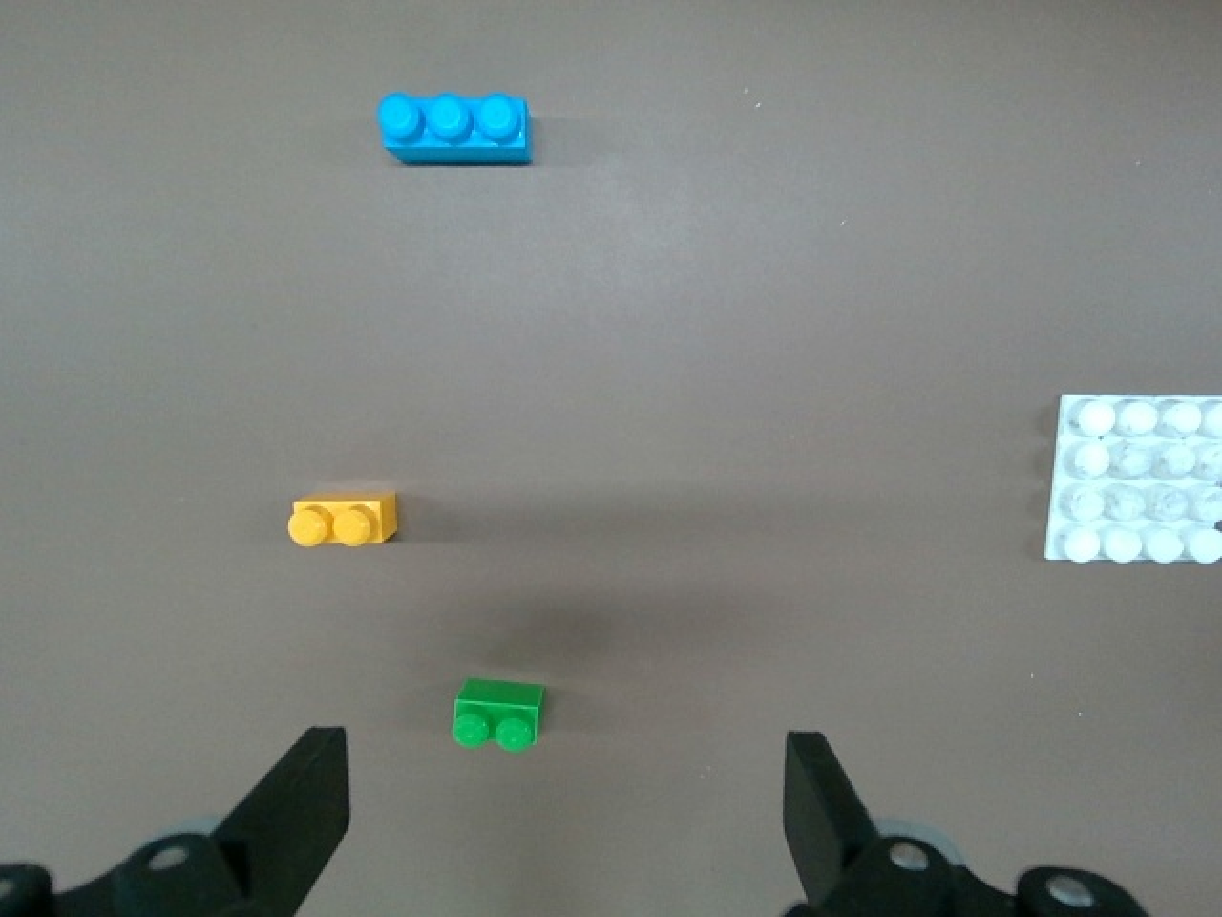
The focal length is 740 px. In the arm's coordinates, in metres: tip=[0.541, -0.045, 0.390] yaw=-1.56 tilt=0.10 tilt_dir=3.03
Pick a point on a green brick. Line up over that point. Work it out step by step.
Green brick: at (503, 711)
Spot straight below the gripper: (609, 451)
Offset right in the picture ≈ -0.082 m
Offset up in the picture ≈ -0.186 m
Picture right, in the arm's axes = (cos(yaw), sin(yaw)) = (cos(-1.56), sin(-1.56)) = (0.011, -1.000)
Picture up, in the arm's axes = (-sin(yaw), cos(yaw)) = (1.000, 0.011)
Move = offset right × picture right + offset up × picture up = -0.082 × (0.011, -1.000) + (-0.186) × (1.000, 0.011) = (-0.187, 0.080) m
Target = tip + move = (0.541, -0.045) + (-0.187, 0.080) = (0.354, 0.035) m
Distance to move = √((-0.187)² + 0.080²) = 0.203 m
Lined up to begin with (within 0.02 m)? 0.203 ≥ 0.02, so no
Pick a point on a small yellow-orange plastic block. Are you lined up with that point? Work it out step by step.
Small yellow-orange plastic block: at (354, 520)
Spot straight below the gripper: (609, 451)
Offset right in the picture ≈ -0.177 m
Offset up in the picture ≈ -0.037 m
Picture right, in the arm's axes = (cos(yaw), sin(yaw)) = (cos(-1.56), sin(-1.56)) = (0.011, -1.000)
Picture up, in the arm's axes = (-sin(yaw), cos(yaw)) = (1.000, 0.011)
Move = offset right × picture right + offset up × picture up = -0.177 × (0.011, -1.000) + (-0.037) × (1.000, 0.011) = (-0.039, 0.177) m
Target = tip + move = (0.541, -0.045) + (-0.039, 0.177) = (0.502, 0.132) m
Distance to move = √((-0.039)² + 0.177²) = 0.181 m
Lined up (within 0.02 m)? 0.181 ≥ 0.02, so no
